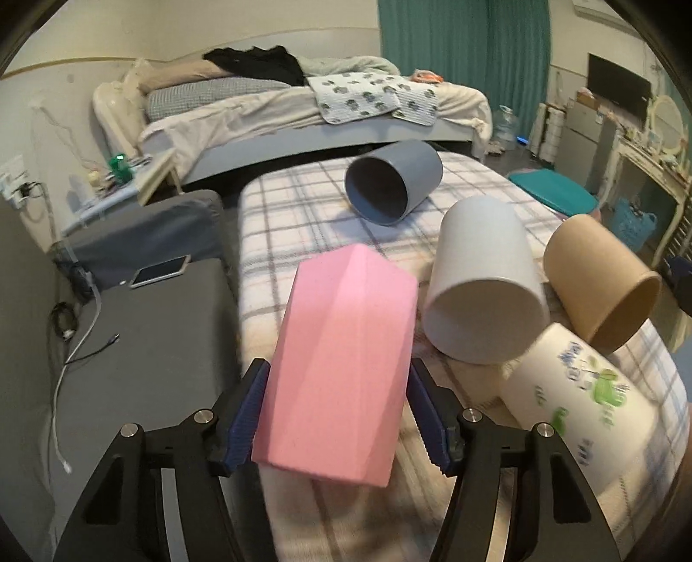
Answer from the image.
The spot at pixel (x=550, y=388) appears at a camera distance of 85 millimetres.
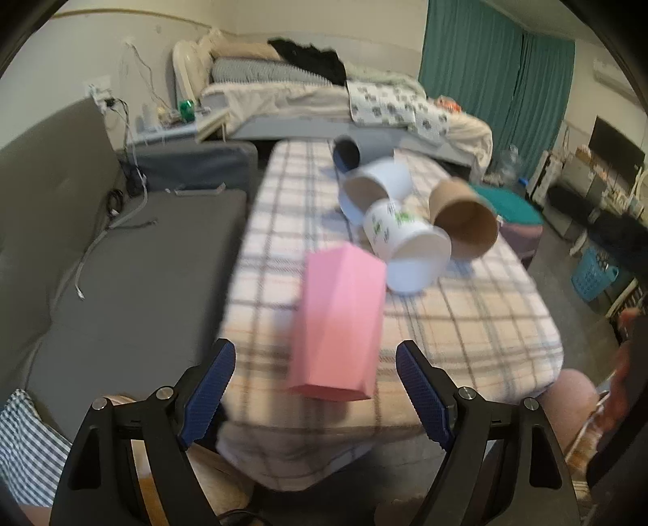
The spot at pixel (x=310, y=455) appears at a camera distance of 171 millimetres.
